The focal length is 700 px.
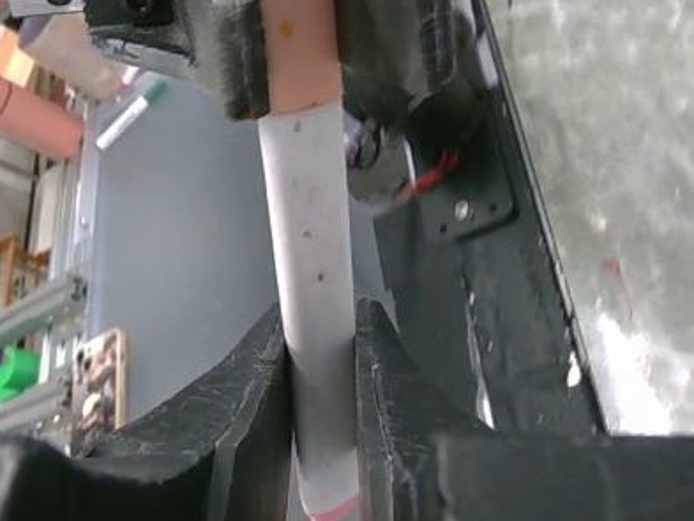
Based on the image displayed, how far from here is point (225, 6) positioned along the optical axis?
2.71 inches

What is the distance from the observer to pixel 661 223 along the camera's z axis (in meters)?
0.420

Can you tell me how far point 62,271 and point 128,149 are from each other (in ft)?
0.533

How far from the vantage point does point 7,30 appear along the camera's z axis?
1219mm

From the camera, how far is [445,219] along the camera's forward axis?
507 mm

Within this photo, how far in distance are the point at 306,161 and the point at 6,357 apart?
827 mm

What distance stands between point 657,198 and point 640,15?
141 mm

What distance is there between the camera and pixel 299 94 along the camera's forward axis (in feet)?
0.304

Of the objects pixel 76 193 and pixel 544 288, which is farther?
pixel 76 193

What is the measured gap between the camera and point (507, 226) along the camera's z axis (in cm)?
48.0

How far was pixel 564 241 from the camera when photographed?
17.89 inches

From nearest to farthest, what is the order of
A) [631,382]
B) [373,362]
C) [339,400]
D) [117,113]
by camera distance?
[373,362]
[339,400]
[631,382]
[117,113]

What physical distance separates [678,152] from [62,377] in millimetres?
613

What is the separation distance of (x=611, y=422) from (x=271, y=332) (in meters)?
0.338

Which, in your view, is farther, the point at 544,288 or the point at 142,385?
the point at 142,385

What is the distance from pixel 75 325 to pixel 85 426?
137 millimetres

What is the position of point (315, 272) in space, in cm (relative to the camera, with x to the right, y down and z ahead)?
(-0.5, 0.2, 11.4)

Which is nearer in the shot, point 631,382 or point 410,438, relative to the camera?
point 410,438

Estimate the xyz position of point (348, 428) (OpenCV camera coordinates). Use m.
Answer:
(0.000, 0.031, 0.130)

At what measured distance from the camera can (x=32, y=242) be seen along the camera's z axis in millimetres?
2293

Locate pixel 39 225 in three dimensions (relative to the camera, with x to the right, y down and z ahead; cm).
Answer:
(-102.7, -11.9, 231.2)

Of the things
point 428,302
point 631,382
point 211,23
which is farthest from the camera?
point 428,302

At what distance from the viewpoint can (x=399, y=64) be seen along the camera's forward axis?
7.5 centimetres
